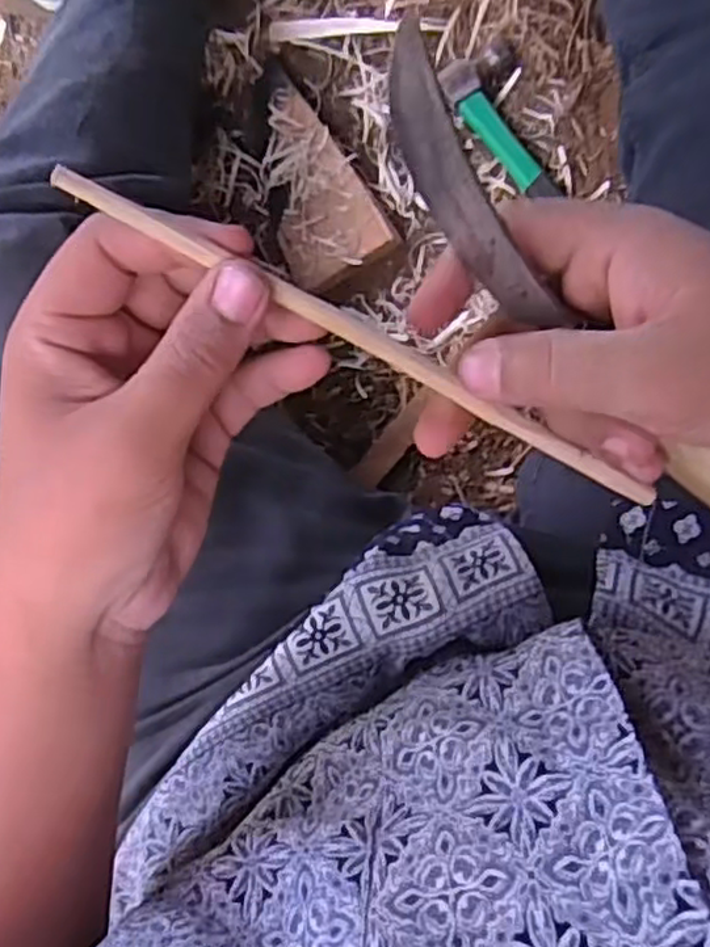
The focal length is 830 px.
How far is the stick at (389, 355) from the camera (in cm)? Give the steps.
Edges: (53, 169), (653, 494)
Real size: about 22.1 cm
Size in pixels = sqrt((653 - 53)^2 + (494 - 169)^2) = 682 px
Distance from the camera = focal length * real size / size in pixels = 830 * 22.1 / 682 = 26.9 cm
